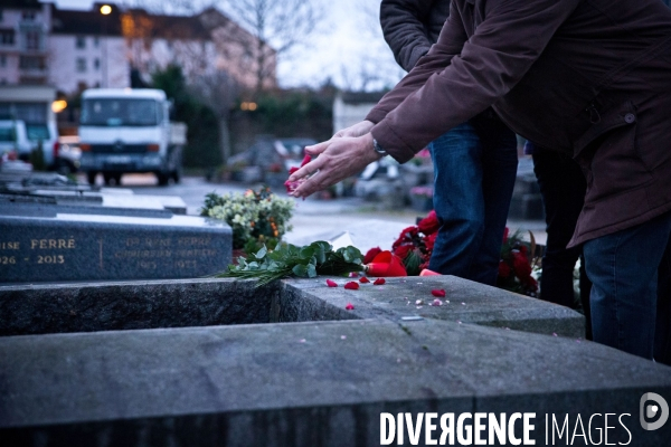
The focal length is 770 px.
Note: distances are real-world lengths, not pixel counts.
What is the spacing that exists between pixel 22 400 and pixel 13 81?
264 feet

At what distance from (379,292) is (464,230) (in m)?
0.98

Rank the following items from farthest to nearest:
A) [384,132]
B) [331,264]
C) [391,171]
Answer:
[391,171] → [331,264] → [384,132]

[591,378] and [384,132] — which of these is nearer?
[591,378]

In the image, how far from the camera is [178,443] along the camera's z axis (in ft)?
4.59

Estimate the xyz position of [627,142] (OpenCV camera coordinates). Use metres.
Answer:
(0.84, -0.23, 2.23)

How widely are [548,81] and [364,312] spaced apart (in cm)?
89

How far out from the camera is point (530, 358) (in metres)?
1.75

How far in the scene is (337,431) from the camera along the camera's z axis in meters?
1.49

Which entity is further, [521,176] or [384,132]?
[521,176]

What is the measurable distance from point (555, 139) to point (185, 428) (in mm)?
1558

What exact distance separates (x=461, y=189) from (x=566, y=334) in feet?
4.11

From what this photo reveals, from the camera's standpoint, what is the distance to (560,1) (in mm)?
2156

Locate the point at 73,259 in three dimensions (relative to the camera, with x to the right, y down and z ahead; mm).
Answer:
(-1560, 216, 4609)

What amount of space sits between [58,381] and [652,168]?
1.67 meters

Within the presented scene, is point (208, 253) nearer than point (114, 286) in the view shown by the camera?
No

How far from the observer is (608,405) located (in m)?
1.63

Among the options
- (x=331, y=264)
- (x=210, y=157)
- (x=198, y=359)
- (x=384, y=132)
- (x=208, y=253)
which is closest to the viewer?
(x=198, y=359)

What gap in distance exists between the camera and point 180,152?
28.0 meters

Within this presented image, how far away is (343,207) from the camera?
15.9m

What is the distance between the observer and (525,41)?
2164 mm

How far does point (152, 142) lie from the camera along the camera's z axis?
21359 millimetres

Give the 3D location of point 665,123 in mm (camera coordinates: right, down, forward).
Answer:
(949, -287, 2225)
